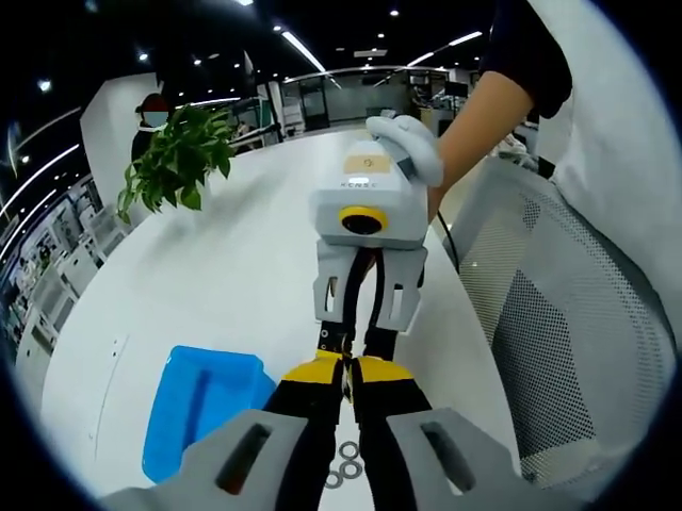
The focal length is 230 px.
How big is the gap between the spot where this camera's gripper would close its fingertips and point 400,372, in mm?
35

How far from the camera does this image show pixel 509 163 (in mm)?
224

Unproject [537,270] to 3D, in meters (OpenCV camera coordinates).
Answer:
(0.221, 0.017, 0.190)

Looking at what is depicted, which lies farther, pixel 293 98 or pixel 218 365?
pixel 293 98

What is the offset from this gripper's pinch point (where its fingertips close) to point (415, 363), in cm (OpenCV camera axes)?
(6.5, 4.8, 8.4)

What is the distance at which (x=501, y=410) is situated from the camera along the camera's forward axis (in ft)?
0.45

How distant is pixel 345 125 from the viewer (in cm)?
505.9

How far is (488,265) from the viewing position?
27.8 centimetres

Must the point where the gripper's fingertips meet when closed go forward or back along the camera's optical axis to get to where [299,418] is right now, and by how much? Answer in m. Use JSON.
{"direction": "back", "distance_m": 0.061}

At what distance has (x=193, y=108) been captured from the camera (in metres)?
0.39

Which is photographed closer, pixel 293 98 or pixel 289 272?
pixel 289 272

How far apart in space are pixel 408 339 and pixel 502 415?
0.444 ft

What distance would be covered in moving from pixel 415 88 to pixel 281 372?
619.5 cm

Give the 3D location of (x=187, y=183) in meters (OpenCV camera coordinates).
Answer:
(-0.384, -0.176, 0.426)

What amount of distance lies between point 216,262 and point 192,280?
0.202 ft

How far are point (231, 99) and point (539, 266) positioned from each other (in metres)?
5.93

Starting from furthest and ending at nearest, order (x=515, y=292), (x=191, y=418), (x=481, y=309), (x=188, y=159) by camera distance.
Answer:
(x=188, y=159)
(x=481, y=309)
(x=515, y=292)
(x=191, y=418)

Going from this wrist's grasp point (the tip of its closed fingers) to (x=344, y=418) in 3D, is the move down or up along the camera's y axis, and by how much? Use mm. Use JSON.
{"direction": "down", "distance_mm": 88}

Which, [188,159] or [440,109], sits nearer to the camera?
[188,159]

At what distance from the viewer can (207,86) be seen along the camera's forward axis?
119.96 inches

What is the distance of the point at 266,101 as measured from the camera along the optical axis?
146.2 centimetres

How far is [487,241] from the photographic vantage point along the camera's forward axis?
0.28m

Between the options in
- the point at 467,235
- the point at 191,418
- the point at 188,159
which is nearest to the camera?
the point at 191,418

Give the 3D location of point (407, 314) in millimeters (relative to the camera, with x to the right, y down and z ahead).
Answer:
(43, 40, 148)

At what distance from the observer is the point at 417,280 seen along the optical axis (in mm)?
150

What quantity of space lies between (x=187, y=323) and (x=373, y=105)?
19.480ft

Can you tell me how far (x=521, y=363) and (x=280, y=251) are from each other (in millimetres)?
393
